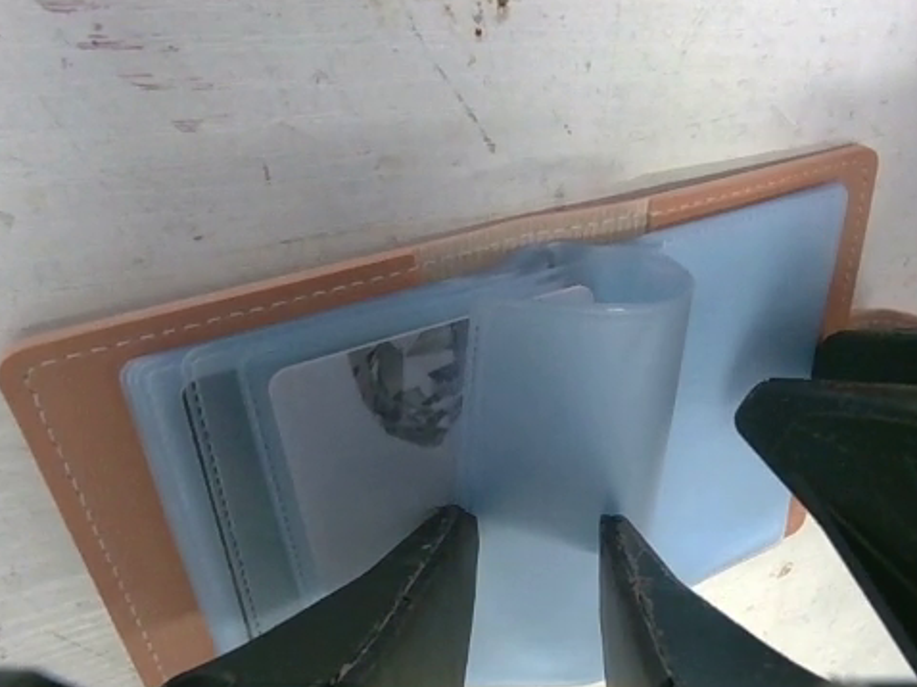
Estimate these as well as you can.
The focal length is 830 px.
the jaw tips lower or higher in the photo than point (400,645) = Higher.
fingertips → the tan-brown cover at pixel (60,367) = 7.8 cm.
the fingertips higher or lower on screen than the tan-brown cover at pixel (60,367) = Lower.
